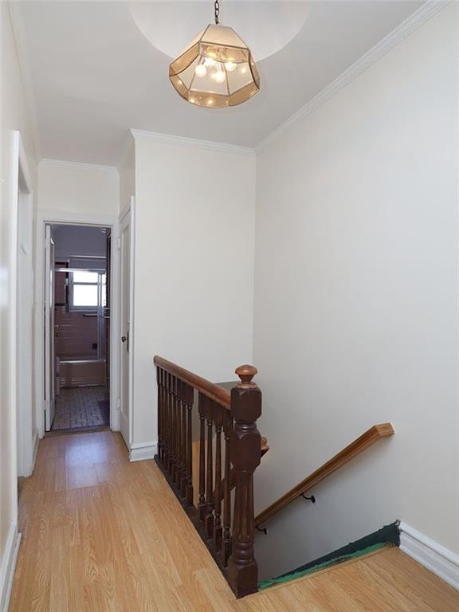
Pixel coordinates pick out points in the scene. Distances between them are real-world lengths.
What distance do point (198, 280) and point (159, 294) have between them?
0.36 m

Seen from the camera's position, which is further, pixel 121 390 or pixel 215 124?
pixel 121 390

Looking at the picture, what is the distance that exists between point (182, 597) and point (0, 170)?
197 cm

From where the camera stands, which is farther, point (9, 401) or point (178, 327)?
point (178, 327)

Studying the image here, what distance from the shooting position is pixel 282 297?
301 cm

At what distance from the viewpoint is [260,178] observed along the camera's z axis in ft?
11.2

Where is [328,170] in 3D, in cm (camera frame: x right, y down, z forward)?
(64, -88, 248)

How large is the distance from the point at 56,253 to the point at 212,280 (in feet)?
15.0

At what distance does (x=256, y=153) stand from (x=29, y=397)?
272cm

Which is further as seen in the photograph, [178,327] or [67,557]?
[178,327]

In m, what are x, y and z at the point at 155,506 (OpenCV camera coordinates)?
(-0.46, 1.25, 2.39)

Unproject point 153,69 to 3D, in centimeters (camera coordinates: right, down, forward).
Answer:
(-44, -136, 221)

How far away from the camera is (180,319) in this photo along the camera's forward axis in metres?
3.22

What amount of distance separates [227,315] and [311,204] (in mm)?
1232

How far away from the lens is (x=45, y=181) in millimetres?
3553

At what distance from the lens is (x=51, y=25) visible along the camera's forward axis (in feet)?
6.12

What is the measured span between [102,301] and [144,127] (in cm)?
441

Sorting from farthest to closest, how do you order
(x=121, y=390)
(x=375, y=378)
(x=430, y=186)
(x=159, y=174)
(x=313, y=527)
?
(x=121, y=390)
(x=159, y=174)
(x=313, y=527)
(x=375, y=378)
(x=430, y=186)

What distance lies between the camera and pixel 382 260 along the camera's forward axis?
79.8 inches

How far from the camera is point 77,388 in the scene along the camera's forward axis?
6.00 m

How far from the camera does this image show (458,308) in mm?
1632

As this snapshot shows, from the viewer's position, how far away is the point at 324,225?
2.51 m

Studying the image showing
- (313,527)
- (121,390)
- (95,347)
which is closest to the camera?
(313,527)
